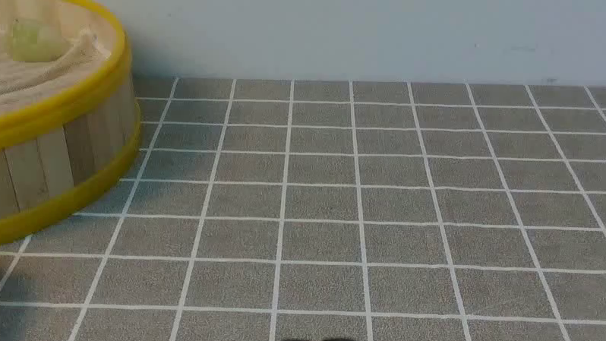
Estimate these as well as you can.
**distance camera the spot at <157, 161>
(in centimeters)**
45.1

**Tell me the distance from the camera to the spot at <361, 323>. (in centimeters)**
33.1

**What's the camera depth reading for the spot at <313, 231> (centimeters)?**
39.4

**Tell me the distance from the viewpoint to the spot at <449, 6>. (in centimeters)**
54.0

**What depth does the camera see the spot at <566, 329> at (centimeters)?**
33.4

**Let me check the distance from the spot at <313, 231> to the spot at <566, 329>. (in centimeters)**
14.1

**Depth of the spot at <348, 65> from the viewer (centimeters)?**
56.8

